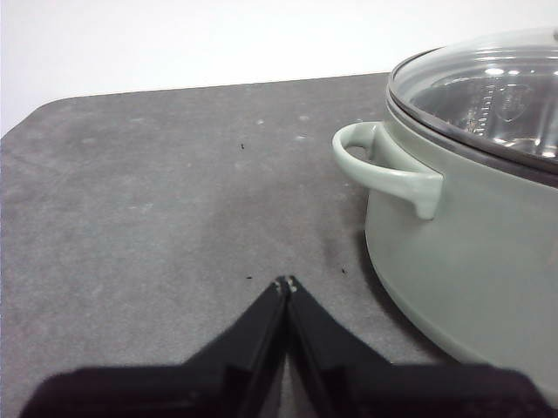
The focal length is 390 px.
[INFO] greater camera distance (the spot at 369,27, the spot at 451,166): spot at 369,27
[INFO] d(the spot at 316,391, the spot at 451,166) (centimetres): 13.2
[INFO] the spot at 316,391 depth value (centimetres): 7.9
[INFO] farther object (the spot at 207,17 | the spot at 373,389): spot at 207,17
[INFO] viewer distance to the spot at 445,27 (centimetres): 73.7
